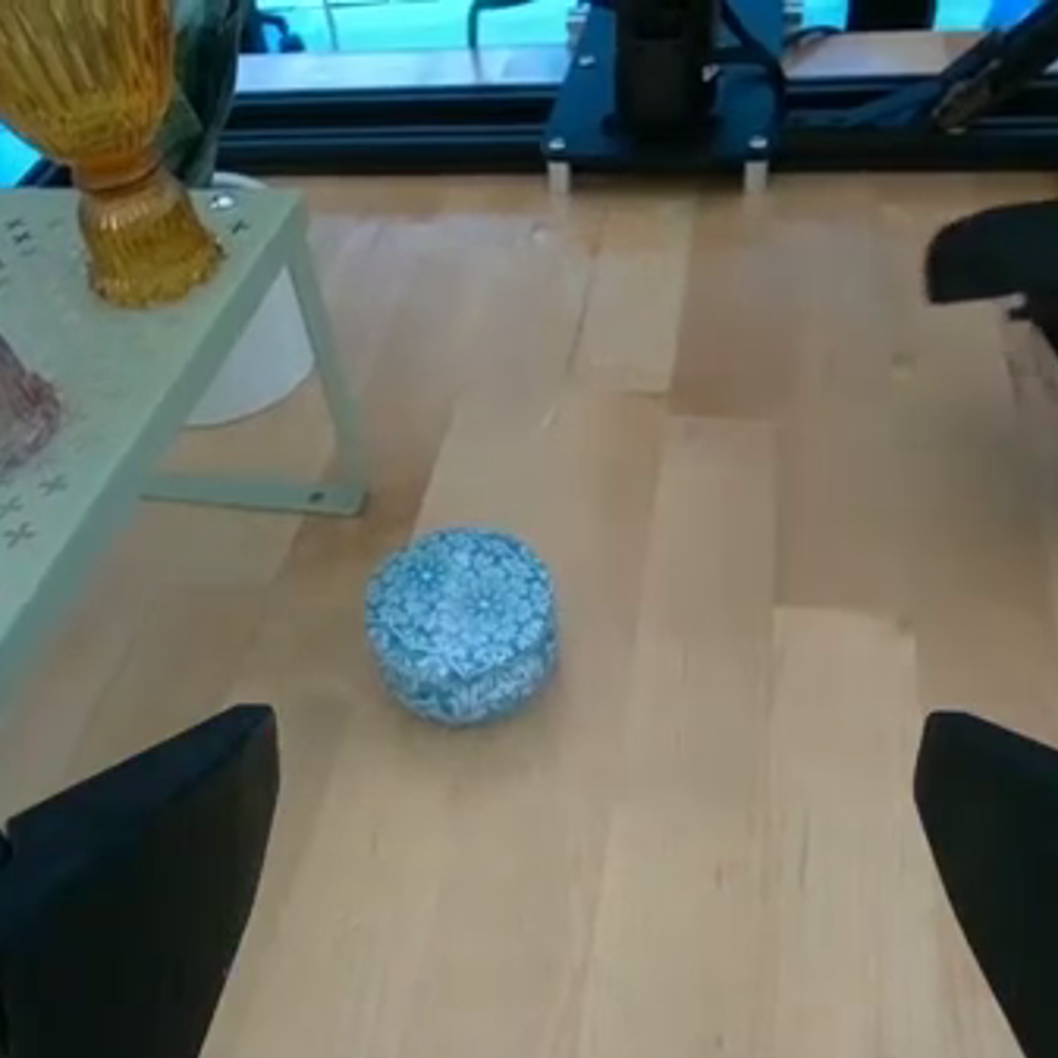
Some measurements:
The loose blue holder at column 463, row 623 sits 319 millimetres from the camera.
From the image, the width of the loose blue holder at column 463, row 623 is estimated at 61 millimetres.
